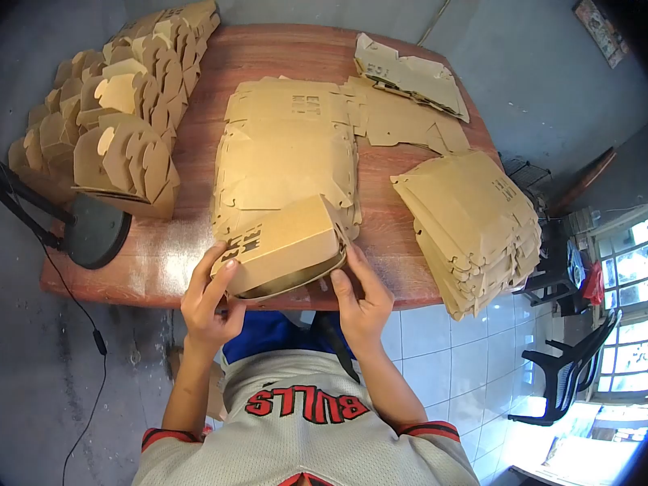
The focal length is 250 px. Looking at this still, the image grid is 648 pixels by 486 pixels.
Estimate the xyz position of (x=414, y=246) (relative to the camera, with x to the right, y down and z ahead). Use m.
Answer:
(0.151, 0.005, 0.397)

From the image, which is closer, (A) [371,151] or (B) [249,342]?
(A) [371,151]

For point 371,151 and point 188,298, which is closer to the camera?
point 188,298

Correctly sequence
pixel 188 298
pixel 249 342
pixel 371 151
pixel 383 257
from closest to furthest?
1. pixel 188 298
2. pixel 383 257
3. pixel 371 151
4. pixel 249 342

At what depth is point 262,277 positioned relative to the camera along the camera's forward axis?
0.840ft

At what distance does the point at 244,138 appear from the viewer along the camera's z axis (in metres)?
0.36

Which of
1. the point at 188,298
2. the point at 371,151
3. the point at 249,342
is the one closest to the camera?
the point at 188,298

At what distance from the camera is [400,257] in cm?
39.0

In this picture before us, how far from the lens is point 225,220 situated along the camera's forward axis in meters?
0.34

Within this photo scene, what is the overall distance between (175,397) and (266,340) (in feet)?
0.84

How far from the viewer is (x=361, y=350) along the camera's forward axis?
294 mm

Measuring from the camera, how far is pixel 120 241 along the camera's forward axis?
306 mm

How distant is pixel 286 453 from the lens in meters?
0.17

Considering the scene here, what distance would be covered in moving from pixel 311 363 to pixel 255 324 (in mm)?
162

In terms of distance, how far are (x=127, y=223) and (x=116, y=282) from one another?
100mm

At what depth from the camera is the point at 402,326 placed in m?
1.08

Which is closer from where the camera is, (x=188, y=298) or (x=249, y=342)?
(x=188, y=298)

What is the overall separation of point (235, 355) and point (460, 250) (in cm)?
47.1

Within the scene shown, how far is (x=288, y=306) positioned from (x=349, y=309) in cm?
11.1

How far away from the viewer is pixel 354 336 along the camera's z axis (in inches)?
11.25

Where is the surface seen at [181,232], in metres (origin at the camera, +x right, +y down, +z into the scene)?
(-0.221, -0.018, 0.343)

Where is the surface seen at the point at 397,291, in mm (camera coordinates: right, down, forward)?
(117, 76, 376)

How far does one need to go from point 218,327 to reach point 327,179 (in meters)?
0.25
